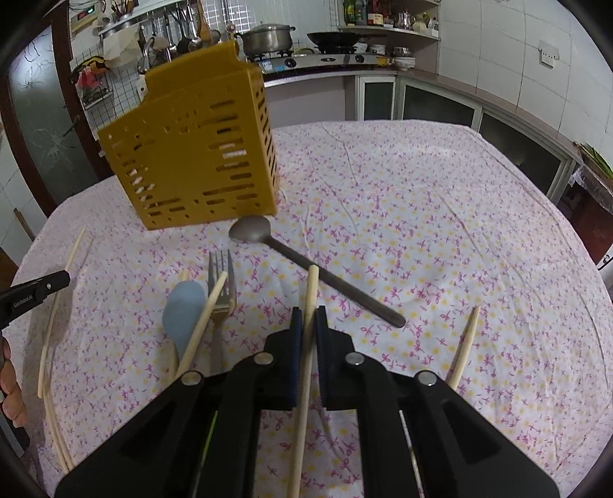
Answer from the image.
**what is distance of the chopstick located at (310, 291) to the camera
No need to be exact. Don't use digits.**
fourteen centimetres

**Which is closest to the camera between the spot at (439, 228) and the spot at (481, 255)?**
the spot at (481, 255)

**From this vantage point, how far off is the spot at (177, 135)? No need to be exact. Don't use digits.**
fifteen centimetres

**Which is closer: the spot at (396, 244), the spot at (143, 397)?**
the spot at (143, 397)

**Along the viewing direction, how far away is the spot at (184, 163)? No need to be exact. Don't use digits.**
seventeen centimetres

